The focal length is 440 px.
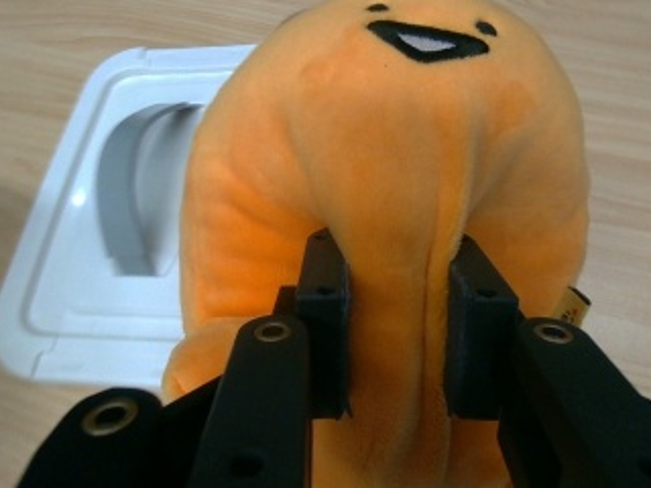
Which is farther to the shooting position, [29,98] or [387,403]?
[29,98]

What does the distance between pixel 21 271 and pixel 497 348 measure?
29.5cm

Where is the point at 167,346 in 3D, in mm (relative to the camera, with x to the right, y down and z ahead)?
(-86, 56, 245)

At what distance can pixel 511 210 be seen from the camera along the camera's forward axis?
0.333ft

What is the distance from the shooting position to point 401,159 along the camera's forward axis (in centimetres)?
8.4

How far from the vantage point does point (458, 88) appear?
85mm

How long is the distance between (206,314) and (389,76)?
7.0cm

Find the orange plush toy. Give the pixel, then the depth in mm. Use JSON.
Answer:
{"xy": [401, 173], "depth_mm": 84}

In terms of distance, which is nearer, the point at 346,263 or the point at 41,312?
the point at 346,263

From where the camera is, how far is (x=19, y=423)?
24.0 centimetres

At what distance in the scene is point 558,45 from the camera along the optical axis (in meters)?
0.295

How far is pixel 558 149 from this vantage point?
0.095 metres

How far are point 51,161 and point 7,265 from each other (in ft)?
0.257

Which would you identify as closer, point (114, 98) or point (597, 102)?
point (597, 102)

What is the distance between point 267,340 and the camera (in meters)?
0.070

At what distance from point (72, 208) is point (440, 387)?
28.4cm

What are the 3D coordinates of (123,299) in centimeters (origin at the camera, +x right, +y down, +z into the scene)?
(-11.8, 3.3, 26.2)

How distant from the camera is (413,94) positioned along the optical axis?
0.084 m
